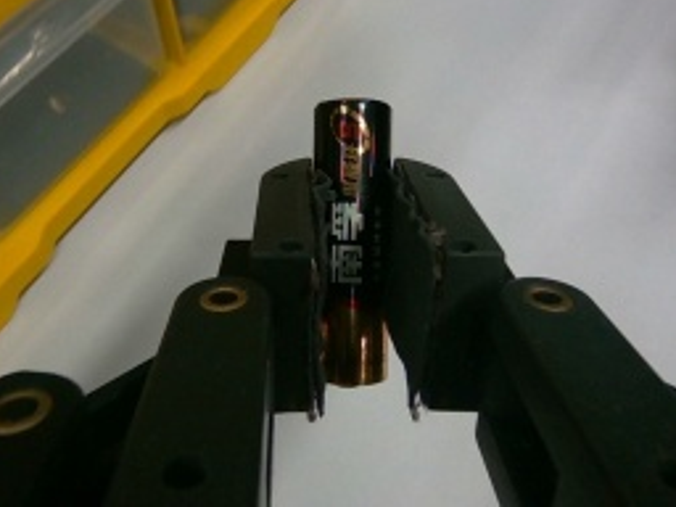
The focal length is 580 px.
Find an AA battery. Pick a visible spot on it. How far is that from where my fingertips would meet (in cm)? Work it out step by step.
Where the fingertips would meet: pixel (346, 229), depth ≈ 11.4 cm
AA battery: pixel (349, 120), depth ≈ 8.9 cm
Ahead = object depth - fingertip depth = 8.9 - 11.4 = -2.5 cm
Right of the fingertips ≈ -0.2 cm
Down from the fingertips ≈ -1.8 cm
Distance = √(ahead² + right² + down²) = √((-2.5)² + (-0.2)² + (-1.8)²) = 3.1 cm
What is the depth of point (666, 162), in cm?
28.1
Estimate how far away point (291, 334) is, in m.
0.08
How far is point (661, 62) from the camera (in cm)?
31.2
